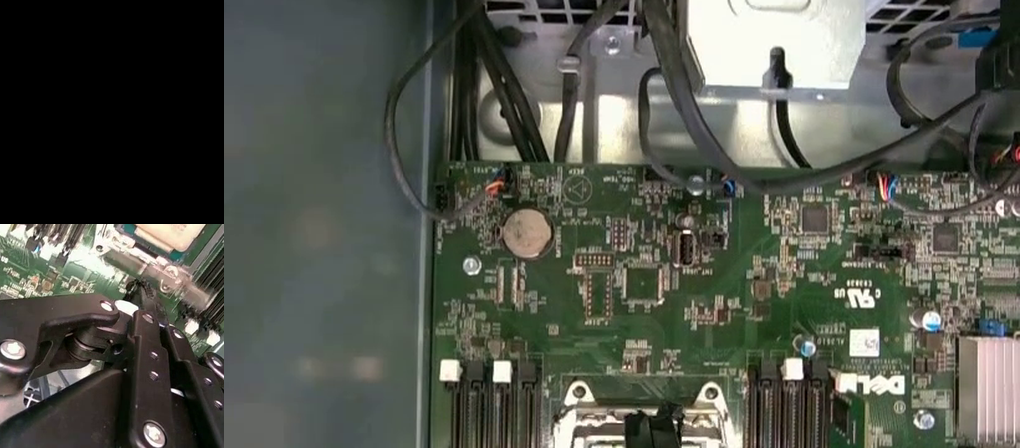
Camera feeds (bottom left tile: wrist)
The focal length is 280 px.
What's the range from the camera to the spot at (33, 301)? 97 millimeters.
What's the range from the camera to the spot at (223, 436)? 75 millimeters.
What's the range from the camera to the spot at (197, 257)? 187 millimeters.
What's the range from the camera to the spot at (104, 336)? 118 millimeters.
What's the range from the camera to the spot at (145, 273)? 200 millimeters.
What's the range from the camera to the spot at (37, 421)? 64 millimeters.
